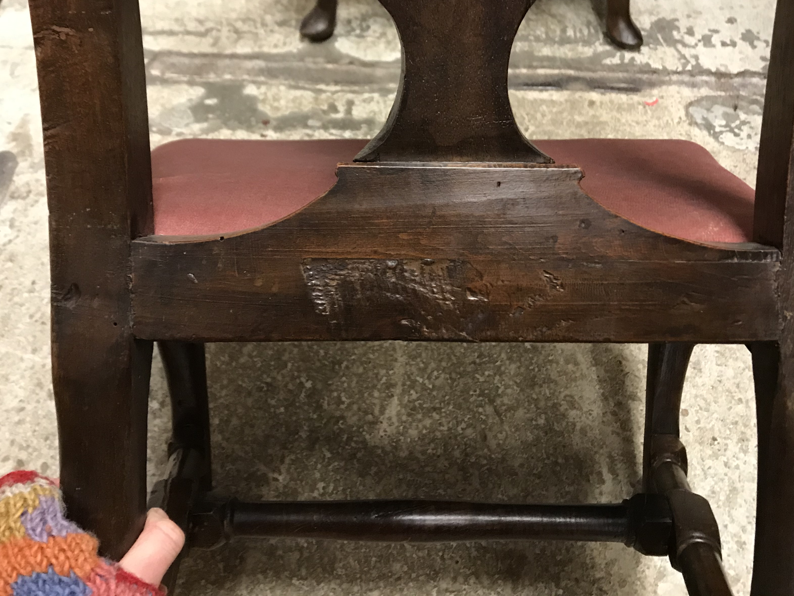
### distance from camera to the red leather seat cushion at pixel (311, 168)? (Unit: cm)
About 66.0cm

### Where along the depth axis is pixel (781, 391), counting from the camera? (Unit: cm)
About 52.1cm

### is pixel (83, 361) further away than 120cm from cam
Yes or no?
No

